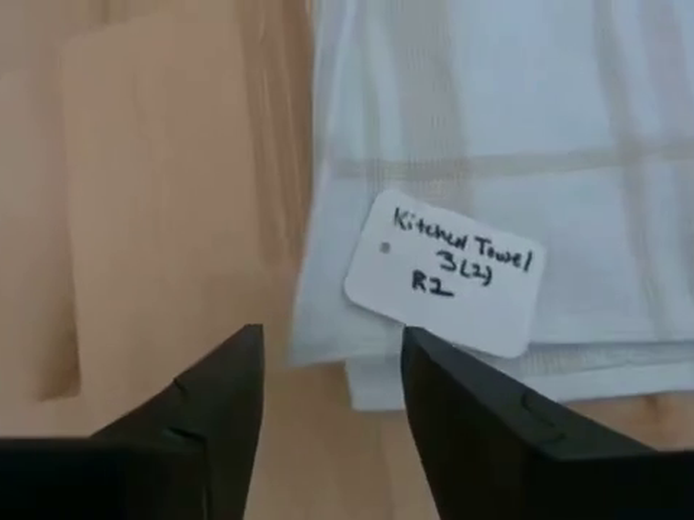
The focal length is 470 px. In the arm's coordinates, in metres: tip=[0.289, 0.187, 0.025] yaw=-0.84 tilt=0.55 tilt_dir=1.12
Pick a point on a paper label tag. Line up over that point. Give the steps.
Paper label tag: at (448, 275)
Where the gripper would land: (350, 339)
Gap right in the picture ≈ 0.027 m
Gap up in the picture ≈ 0.017 m
Picture right, in the arm's axes = (cos(yaw), sin(yaw)) = (cos(-0.84), sin(-0.84)) = (0.667, -0.745)
Picture up, in the arm's axes = (-sin(yaw), cos(yaw)) = (0.745, 0.667)
Move = gap right × picture right + gap up × picture up = 0.027 × (0.667, -0.745) + 0.017 × (0.745, 0.667) = (0.031, -0.009) m
Goal = tip + move = (0.289, 0.187) + (0.031, -0.009) = (0.320, 0.178) m
Distance to move = √(0.031² + (-0.009)²) = 0.032 m
Lined up before the move (within 0.02 m)? 0.032 ≥ 0.02, so no
